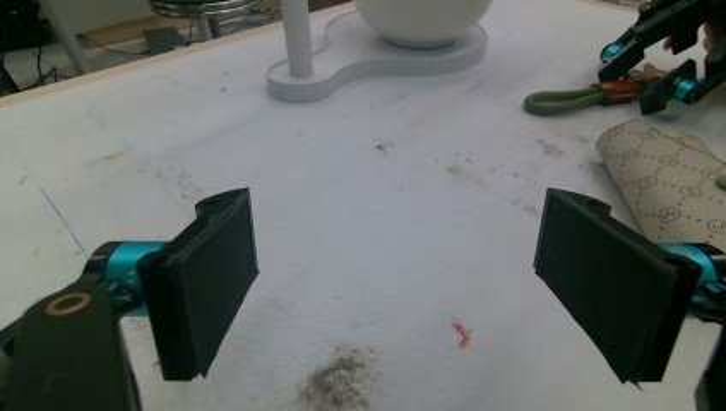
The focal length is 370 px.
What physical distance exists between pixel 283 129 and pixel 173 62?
173mm

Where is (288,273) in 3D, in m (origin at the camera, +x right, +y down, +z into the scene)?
(-0.035, 0.032, 0.176)

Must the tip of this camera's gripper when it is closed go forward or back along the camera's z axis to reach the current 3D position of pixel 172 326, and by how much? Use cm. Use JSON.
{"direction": "back", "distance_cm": 4.5}

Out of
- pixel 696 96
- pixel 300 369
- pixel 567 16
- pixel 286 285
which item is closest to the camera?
pixel 300 369

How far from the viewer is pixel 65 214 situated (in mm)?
202

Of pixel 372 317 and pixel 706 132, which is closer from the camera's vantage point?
pixel 372 317

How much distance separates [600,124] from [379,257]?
217 mm

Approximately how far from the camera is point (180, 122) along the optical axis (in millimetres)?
275

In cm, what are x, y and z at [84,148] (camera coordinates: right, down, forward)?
(-18.8, -3.9, 24.9)

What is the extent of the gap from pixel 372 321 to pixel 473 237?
72 mm

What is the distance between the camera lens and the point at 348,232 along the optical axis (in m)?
0.195

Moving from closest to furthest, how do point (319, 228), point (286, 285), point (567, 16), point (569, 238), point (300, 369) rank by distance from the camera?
point (569, 238)
point (300, 369)
point (286, 285)
point (319, 228)
point (567, 16)

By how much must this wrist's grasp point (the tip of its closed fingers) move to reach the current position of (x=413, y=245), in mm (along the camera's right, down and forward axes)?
(16, 13, 76)

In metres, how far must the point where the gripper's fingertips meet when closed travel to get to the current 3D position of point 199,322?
0.060

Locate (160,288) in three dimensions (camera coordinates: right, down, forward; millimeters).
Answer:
(-36, 15, 66)

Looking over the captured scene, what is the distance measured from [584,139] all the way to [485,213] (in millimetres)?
119

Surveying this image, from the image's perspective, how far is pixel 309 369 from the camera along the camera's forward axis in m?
0.143

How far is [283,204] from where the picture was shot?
210 mm

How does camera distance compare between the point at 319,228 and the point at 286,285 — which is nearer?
the point at 286,285

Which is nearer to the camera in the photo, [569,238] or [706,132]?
[569,238]

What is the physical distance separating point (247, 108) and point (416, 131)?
0.133 m

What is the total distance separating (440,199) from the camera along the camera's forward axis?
0.215 m

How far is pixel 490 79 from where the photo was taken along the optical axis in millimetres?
337

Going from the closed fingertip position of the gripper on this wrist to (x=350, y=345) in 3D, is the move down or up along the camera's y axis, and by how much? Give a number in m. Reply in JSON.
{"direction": "down", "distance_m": 0.049}

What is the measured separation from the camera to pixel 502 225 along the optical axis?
20.1 cm

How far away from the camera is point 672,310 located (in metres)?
0.065

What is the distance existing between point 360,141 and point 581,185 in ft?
0.469
